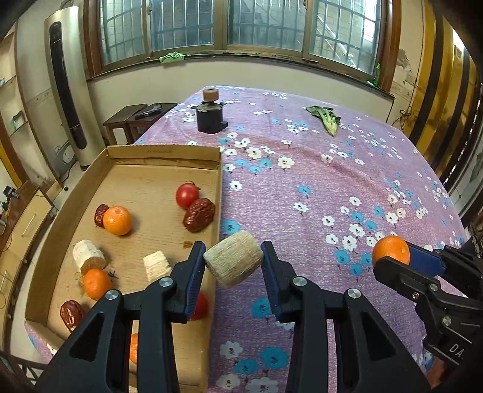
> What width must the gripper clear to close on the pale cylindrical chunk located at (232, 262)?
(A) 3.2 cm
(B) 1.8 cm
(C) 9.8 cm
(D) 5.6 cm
(A)
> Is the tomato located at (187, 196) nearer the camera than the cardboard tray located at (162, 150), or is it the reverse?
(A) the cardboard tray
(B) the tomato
(B)
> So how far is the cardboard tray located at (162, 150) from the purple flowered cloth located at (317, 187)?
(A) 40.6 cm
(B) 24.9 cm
(B)
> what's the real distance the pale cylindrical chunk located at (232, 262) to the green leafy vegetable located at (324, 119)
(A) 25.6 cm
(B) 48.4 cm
(B)
